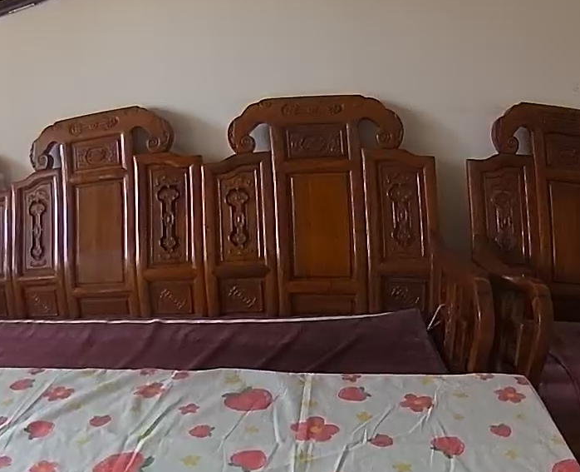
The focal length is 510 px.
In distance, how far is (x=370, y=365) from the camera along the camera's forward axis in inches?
45.20

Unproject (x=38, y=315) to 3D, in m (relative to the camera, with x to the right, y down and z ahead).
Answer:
(-0.859, 0.249, 1.595)

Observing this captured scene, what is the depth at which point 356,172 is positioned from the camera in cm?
150.7

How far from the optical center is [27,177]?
5.369 feet

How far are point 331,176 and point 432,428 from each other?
0.943 metres

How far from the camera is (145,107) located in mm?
1600

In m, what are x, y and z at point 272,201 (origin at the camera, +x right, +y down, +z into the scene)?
(-0.049, -0.104, 1.531)

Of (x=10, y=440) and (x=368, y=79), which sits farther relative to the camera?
(x=368, y=79)

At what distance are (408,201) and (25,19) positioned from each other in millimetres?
1445

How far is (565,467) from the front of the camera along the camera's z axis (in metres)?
0.574

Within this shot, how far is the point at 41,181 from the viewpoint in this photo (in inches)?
63.86

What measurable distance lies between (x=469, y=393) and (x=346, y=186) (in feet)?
2.725

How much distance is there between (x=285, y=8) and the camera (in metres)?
1.514

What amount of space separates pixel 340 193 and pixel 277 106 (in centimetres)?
32.1

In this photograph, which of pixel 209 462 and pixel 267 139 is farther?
pixel 267 139

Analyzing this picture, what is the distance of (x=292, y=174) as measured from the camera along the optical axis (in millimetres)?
1530

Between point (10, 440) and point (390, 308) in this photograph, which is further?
point (390, 308)

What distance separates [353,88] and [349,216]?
0.400m

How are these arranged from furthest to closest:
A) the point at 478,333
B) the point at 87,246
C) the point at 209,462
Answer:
the point at 87,246, the point at 478,333, the point at 209,462

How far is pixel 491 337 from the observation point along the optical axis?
35.61 inches

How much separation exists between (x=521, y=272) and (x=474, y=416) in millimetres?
460

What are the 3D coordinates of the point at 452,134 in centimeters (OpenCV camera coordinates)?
(50.5, -32.9, 151.9)

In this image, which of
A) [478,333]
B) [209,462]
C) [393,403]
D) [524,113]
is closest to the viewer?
[209,462]
